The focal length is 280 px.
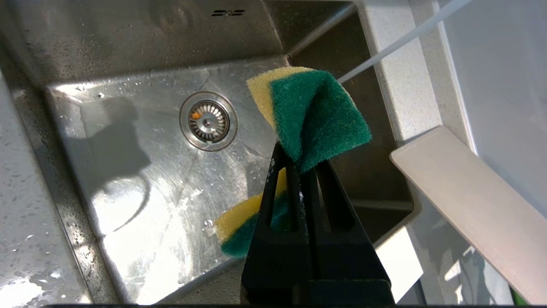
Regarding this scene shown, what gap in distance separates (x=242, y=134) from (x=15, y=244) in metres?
0.42

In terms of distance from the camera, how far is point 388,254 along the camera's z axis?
0.44 m

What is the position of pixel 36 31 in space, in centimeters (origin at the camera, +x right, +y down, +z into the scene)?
(-26.1, -14.0, 30.2)

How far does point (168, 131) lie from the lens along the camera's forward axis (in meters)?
0.50

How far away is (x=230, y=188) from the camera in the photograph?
55.3 centimetres

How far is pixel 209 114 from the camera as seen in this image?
0.55m

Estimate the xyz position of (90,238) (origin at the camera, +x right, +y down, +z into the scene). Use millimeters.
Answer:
(-250, 110, 375)

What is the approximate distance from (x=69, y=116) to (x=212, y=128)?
0.761 ft

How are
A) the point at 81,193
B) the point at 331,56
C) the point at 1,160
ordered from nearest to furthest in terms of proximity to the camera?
the point at 1,160
the point at 81,193
the point at 331,56

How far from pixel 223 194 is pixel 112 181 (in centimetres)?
19.3

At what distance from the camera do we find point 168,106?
0.51 m

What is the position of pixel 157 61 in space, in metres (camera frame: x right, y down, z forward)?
(-0.196, -0.162, 0.464)

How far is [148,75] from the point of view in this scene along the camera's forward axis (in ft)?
1.60

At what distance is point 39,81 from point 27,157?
225mm

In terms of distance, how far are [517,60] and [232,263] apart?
59.9cm

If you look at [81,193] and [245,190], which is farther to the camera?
[245,190]

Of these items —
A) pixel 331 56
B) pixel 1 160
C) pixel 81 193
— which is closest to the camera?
pixel 1 160

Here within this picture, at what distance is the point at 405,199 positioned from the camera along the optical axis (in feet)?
1.74

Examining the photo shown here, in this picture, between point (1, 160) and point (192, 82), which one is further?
point (192, 82)

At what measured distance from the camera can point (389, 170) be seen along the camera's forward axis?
1.758 feet

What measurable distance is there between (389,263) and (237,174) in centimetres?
31.6

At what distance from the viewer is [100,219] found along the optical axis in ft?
1.38
